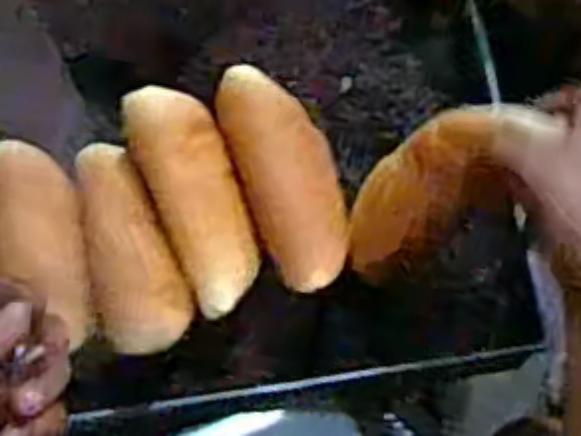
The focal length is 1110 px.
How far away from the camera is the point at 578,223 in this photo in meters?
0.57

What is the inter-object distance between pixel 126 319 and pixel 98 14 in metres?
0.26

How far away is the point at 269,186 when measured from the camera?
700mm

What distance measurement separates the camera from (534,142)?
628mm

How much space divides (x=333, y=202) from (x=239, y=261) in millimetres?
69

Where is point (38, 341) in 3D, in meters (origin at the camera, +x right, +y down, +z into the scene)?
(-0.115, 0.056, 0.497)

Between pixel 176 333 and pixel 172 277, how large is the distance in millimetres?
35

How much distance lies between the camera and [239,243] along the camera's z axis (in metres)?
0.70

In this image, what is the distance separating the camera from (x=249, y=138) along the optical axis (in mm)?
710

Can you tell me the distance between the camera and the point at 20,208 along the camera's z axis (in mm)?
700

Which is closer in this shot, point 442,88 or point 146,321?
point 146,321

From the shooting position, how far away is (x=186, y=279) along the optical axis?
68.9 cm

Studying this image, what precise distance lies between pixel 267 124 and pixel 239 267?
3.62 inches

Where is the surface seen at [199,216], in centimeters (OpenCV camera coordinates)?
(-5.7, -0.1, 69.7)

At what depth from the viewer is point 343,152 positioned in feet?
2.57

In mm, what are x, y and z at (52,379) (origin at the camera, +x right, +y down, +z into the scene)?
(-109, 74, 498)

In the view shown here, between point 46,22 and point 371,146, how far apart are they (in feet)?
0.83

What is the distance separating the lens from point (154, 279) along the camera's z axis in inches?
27.12

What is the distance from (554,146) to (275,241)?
7.21 inches
